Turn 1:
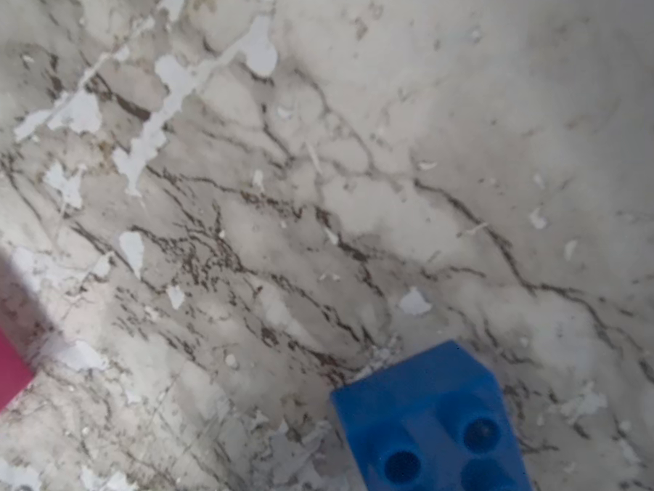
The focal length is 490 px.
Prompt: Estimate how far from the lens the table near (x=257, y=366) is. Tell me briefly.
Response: 114 mm, roughly.

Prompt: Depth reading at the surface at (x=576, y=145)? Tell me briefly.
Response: Roughly 121 mm.

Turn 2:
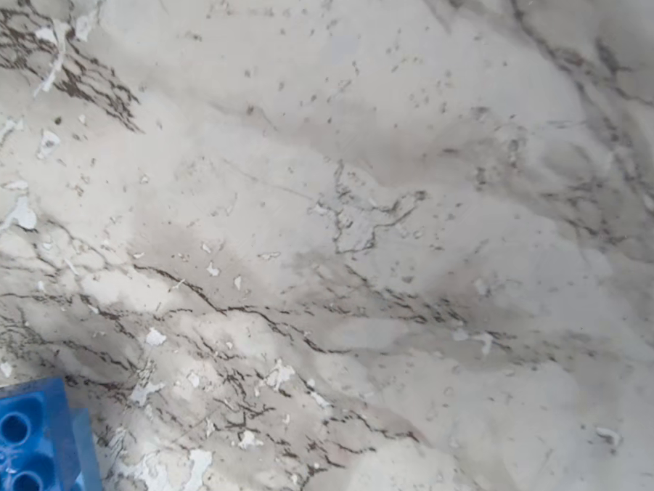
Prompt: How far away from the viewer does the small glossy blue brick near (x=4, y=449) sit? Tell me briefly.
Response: 123 mm or so.

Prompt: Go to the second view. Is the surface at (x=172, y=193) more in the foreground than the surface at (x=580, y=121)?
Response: Yes.

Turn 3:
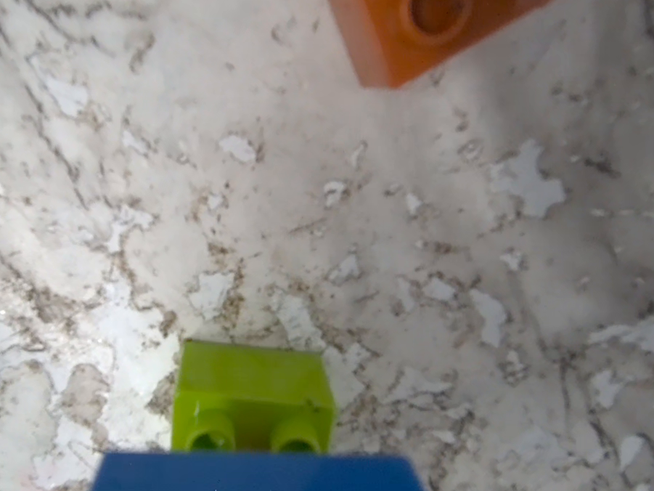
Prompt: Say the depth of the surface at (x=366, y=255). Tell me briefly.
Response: Roughly 108 mm.

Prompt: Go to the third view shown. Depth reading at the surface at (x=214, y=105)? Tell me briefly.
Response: Maybe 94 mm.

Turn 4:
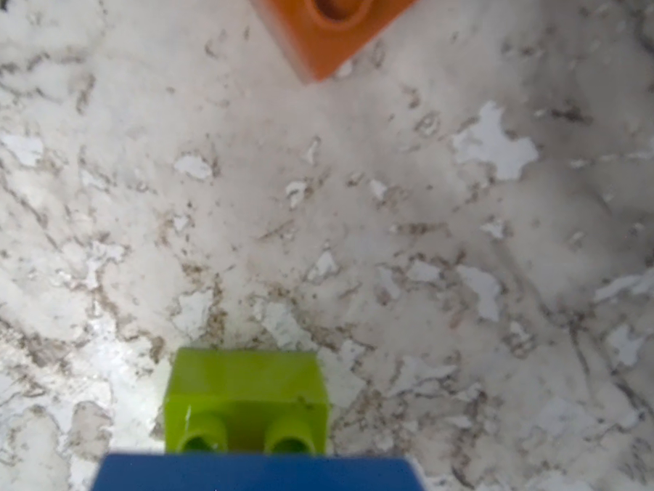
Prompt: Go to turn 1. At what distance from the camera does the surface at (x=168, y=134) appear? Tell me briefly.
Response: Roughly 104 mm from the viewpoint.

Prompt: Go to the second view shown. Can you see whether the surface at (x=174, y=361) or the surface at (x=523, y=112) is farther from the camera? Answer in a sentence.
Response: The surface at (x=523, y=112) is further away.

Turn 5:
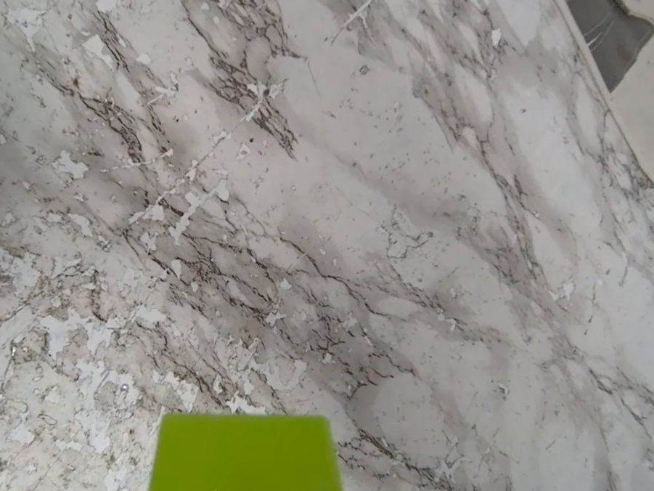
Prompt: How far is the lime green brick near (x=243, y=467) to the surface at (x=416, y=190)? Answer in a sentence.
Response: I get 284 mm.

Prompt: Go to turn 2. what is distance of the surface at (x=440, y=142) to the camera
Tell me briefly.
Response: Somewhere near 199 mm.

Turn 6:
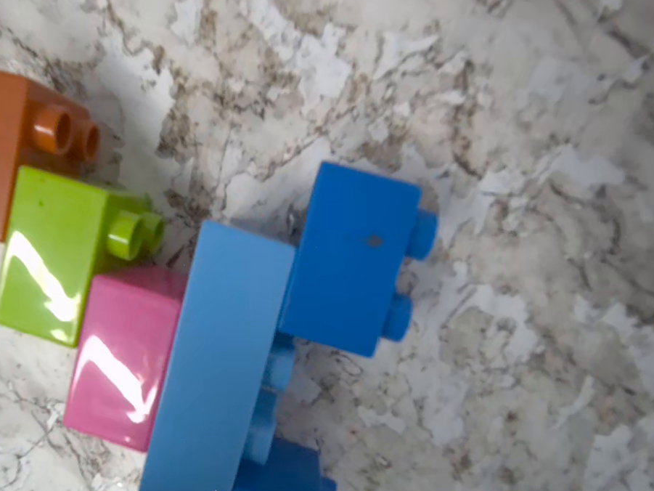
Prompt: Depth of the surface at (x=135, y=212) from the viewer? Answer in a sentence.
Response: It's 105 mm away.

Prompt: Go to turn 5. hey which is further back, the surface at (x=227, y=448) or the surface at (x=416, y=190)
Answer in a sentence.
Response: It's the surface at (x=416, y=190).

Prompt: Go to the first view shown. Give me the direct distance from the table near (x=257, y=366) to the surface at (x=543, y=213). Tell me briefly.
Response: Looks like 72 mm.

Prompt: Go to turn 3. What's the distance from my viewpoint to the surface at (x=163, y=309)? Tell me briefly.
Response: Roughly 103 mm.

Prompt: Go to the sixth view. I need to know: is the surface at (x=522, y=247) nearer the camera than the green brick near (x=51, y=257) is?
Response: No.

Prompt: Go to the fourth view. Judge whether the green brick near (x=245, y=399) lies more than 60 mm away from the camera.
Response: Yes.

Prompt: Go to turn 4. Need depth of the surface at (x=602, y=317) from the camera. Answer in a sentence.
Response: The camera is 119 mm from the surface at (x=602, y=317).

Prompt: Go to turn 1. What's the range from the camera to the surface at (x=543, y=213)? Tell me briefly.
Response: About 121 mm.

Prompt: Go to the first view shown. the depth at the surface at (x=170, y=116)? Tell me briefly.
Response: Somewhere near 103 mm.

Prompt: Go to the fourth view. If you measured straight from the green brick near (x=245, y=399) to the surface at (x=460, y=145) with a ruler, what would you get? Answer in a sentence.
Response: My estimate is 62 mm.

